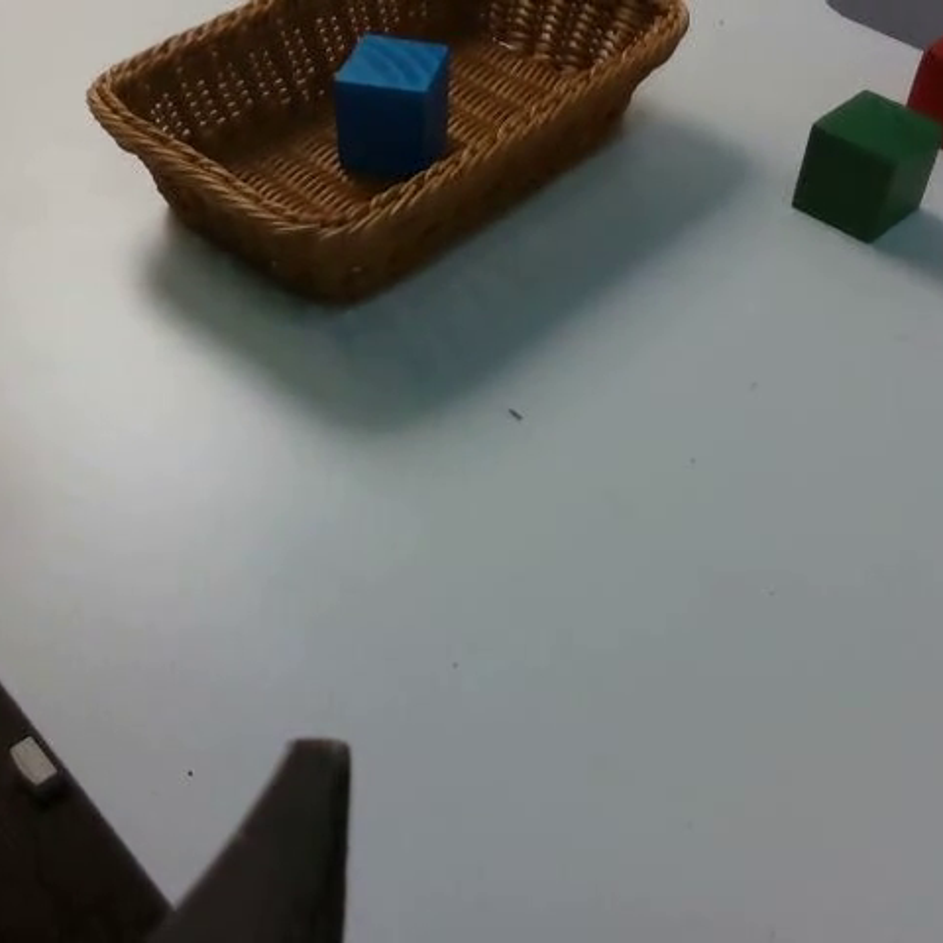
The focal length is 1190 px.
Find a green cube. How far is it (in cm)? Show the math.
Location: (873, 152)
Edges: (808, 141), (924, 191)
Span in the image = √((924 - 808)² + (191 - 141)²) = 126 px
Actual span ≈ 6.9 cm
Depth = focal length · actual span / span in the image = 1190 · 6.9 / 126 = 65.2 cm
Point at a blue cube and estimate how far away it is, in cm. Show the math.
Location: (391, 83)
Edges: (336, 104), (446, 108)
Span in the image = √((446 - 336)² + (108 - 104)²) = 110 px
Actual span ≈ 5.9 cm
Depth = focal length · actual span / span in the image = 1190 · 5.9 / 110 = 63.8 cm
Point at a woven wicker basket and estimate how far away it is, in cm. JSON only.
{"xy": [226, 107], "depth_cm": 67.4}
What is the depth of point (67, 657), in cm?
46.4
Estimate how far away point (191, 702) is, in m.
0.449
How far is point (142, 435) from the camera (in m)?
0.543
